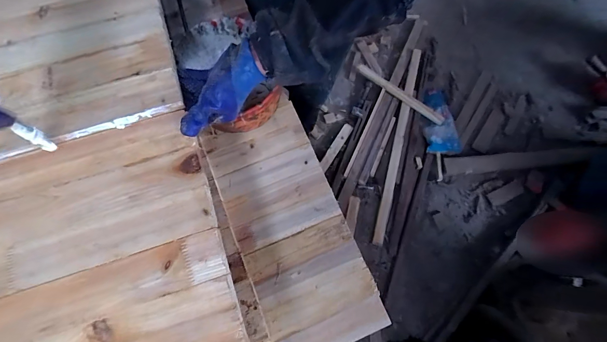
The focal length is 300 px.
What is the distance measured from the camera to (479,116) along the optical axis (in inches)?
53.14

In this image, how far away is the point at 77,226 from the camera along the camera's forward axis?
1.232 ft

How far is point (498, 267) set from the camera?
1173 millimetres

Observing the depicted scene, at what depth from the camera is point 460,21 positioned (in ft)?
5.080

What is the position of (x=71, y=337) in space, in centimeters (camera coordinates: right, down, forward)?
(-26.4, 18.8, 34.0)

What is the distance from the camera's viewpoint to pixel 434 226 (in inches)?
48.73

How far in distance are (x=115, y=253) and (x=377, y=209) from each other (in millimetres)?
982

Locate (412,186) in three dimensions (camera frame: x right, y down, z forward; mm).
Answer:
(453, 66, 1242)

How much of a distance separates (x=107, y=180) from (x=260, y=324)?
326 mm

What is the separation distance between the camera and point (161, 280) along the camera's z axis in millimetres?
359

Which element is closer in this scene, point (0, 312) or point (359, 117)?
point (0, 312)

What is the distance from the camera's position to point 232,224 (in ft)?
1.844

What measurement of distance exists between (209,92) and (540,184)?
4.546ft

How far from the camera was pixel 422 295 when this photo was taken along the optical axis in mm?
1130

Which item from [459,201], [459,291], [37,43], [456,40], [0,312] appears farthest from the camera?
[456,40]

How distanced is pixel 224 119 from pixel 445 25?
1522mm

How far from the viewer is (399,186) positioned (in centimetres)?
123.2

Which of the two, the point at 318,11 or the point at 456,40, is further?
the point at 456,40

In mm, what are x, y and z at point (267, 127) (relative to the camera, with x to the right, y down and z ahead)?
(-73, -89, 616)

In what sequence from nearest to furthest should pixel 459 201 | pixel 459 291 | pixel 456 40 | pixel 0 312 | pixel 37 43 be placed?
1. pixel 0 312
2. pixel 37 43
3. pixel 459 291
4. pixel 459 201
5. pixel 456 40

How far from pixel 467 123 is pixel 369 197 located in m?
0.578

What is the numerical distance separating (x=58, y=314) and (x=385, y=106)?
4.179ft

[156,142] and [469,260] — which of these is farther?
[469,260]
